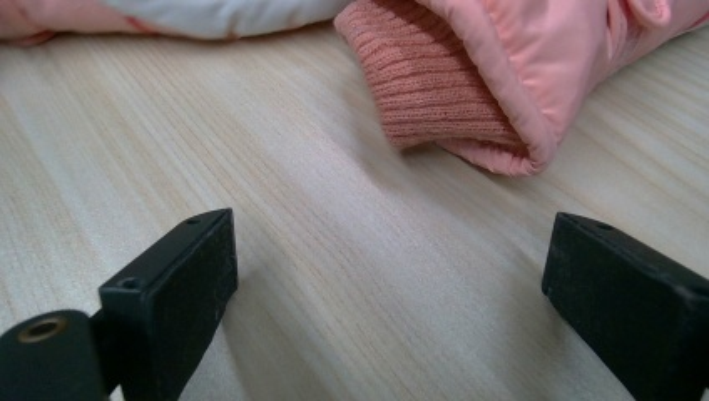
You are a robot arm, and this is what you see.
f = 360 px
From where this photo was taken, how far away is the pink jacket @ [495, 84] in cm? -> 8.9
